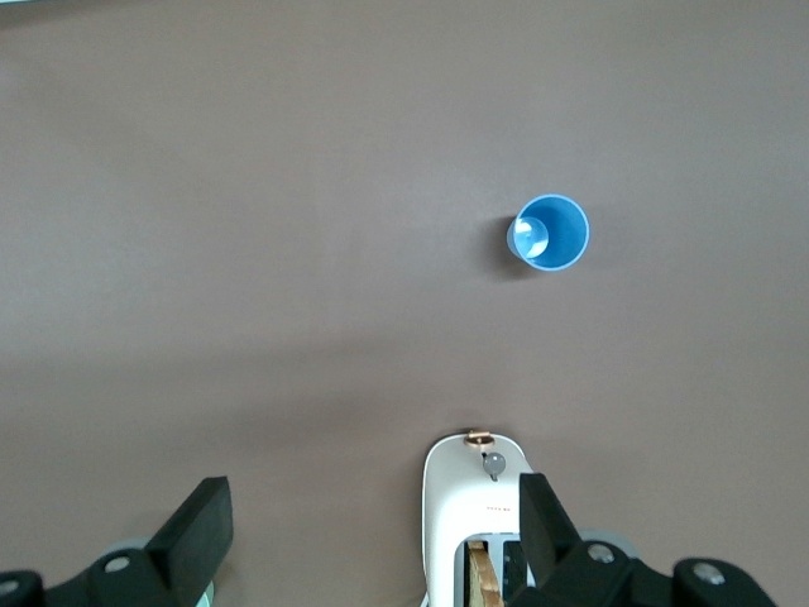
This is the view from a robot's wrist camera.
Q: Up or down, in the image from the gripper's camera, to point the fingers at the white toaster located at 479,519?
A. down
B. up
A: A
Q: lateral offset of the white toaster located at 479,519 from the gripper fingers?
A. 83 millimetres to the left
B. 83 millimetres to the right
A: B
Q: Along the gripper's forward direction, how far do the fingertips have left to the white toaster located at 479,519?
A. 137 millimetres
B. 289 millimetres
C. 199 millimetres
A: B
